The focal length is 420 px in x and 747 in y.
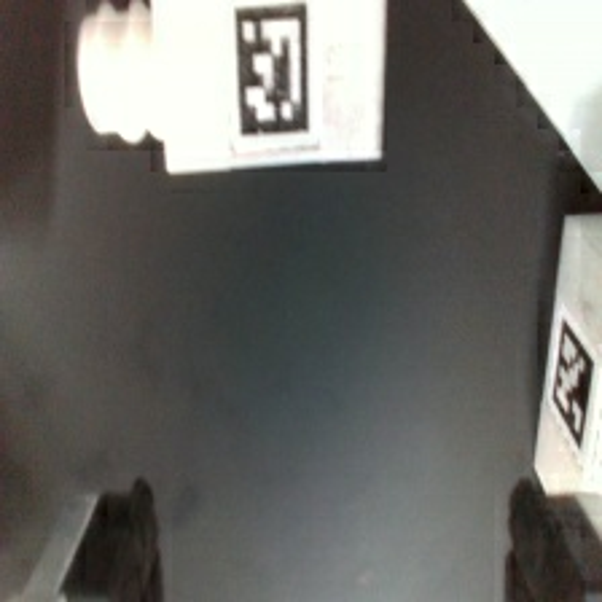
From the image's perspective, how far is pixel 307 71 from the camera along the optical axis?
4.68 inches

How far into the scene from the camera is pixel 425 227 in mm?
161

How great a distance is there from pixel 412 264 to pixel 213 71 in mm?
86

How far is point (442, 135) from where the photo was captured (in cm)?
15.3

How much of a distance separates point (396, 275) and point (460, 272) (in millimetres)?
25

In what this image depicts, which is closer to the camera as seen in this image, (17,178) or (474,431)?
(17,178)

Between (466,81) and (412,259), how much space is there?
0.04 m

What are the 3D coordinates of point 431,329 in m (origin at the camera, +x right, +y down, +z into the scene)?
(0.051, 0.007, 0.170)

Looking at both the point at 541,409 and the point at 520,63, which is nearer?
the point at 520,63

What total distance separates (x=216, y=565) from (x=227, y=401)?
0.165 feet

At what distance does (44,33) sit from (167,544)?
0.420 ft

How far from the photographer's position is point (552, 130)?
0.499ft

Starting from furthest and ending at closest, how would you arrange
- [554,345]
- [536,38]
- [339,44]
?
[554,345], [536,38], [339,44]

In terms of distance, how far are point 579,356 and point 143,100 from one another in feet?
0.51

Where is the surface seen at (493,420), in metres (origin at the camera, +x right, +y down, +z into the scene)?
(0.079, 0.029, 0.179)

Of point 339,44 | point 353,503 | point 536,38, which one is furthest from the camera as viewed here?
point 353,503

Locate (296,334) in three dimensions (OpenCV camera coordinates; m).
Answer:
(-0.003, 0.009, 0.171)

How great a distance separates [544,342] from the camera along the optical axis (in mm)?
170

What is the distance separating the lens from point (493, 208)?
0.16 metres

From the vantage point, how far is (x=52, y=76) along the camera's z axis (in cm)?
15.0

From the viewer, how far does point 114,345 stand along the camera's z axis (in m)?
0.17

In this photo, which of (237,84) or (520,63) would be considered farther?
(520,63)

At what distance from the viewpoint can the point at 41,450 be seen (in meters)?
0.18
